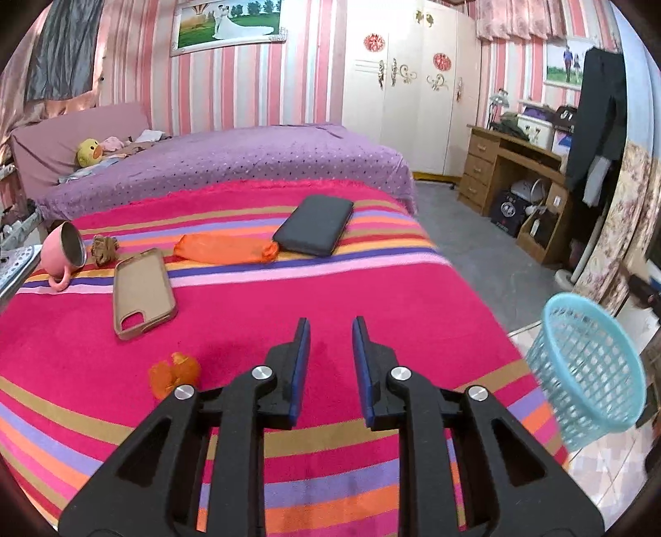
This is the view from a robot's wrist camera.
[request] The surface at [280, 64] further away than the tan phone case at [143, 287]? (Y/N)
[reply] Y
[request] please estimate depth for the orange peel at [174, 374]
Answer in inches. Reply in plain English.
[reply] Measured from the camera, the orange peel at [174, 374] is 5.6 inches away.
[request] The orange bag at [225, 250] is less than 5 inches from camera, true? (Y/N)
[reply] N
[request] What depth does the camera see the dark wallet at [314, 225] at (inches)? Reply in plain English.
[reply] Along the camera's viewing axis, the dark wallet at [314, 225] is 13.3 inches out.
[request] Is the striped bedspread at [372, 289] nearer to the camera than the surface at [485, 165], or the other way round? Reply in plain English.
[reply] Of the surface at [485, 165] and the striped bedspread at [372, 289], the camera is closer to the striped bedspread at [372, 289].
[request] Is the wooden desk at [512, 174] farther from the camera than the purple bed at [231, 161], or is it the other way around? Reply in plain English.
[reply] Looking at the wooden desk at [512, 174] and the purple bed at [231, 161], the one further back is the wooden desk.
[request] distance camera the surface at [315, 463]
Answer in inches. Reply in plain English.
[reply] In this image, the depth of the surface at [315, 463] is roughly 4.8 inches.
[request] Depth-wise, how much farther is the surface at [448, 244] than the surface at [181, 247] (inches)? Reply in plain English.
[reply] How much farther the surface at [448, 244] is than the surface at [181, 247] from the camera: 43.9 inches.
